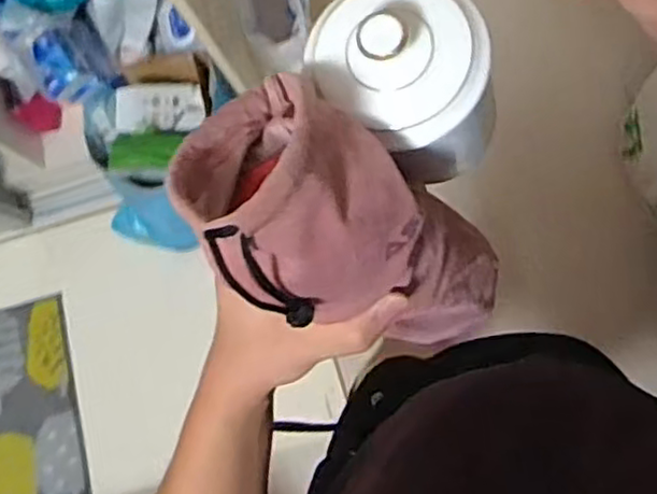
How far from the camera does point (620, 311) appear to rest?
5.886 feet

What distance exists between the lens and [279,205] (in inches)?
11.05

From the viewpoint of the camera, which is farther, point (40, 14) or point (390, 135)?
point (40, 14)

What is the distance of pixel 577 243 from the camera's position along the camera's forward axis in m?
1.802

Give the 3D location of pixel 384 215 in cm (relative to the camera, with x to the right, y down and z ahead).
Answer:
(2.4, -1.4, 31.1)

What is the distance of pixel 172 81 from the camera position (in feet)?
4.924

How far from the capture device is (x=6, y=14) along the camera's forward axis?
4.560 feet

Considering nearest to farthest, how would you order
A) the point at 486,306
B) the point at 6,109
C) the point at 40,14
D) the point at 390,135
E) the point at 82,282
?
the point at 390,135 → the point at 486,306 → the point at 40,14 → the point at 6,109 → the point at 82,282

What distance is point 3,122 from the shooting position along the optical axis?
1.707 metres

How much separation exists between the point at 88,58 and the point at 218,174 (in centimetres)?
128.5

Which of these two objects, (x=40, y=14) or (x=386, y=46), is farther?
(x=40, y=14)

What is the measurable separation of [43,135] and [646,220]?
145.8 centimetres

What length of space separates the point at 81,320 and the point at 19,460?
1.247ft

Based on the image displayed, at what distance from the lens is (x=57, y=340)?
1841mm

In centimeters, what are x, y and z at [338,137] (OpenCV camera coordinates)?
(0.4, -4.7, 31.1)

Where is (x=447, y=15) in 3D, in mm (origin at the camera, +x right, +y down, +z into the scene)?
(55, -106, 330)

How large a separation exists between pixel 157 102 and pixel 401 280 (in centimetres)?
121.8

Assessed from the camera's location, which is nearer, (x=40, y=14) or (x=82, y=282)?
(x=40, y=14)

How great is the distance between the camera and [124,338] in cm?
194.9

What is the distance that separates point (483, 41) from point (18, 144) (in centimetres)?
165.1

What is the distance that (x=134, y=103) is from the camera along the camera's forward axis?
1.448 m

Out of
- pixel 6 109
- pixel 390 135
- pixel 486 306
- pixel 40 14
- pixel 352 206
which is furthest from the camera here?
pixel 6 109

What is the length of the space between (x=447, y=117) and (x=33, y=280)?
1.740m
